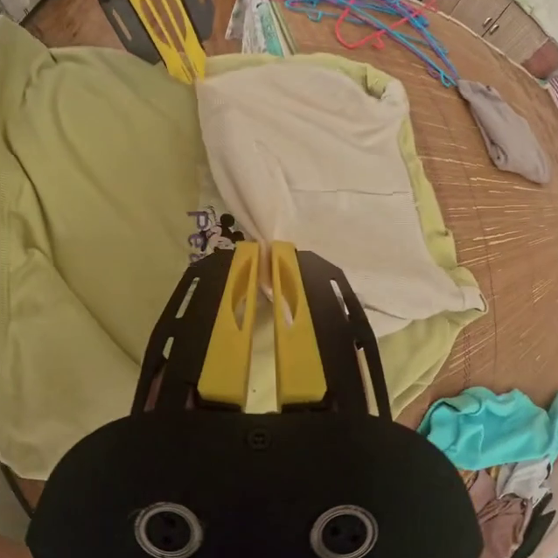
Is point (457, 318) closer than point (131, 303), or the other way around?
point (131, 303)

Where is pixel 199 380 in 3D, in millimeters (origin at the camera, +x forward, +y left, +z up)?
(64, 21, -29)

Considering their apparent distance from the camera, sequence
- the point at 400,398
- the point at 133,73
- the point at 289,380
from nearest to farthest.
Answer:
the point at 289,380, the point at 133,73, the point at 400,398

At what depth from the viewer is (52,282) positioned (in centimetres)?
17.6

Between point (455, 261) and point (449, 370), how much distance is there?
17.6 centimetres

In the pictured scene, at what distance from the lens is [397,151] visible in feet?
0.98

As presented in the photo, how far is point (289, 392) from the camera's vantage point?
64 millimetres

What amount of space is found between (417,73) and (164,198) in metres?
0.61

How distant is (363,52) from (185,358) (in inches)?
24.40

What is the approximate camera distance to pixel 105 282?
0.690 ft

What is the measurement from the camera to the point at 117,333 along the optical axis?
0.21 m

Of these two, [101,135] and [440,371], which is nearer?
[101,135]

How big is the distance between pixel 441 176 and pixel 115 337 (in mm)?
537

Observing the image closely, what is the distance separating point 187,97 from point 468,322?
0.49 m

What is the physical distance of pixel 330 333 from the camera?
79 millimetres

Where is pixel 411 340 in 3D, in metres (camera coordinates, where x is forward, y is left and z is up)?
(0.300, -0.175, -0.084)

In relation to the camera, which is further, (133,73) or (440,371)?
(440,371)

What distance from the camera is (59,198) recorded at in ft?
0.58

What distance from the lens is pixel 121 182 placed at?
0.21 meters

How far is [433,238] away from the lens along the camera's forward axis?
310 millimetres

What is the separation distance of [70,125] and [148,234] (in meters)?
0.15

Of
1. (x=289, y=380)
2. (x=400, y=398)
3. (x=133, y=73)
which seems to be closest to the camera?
(x=289, y=380)

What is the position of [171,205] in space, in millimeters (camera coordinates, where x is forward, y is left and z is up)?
(236, 113, 76)
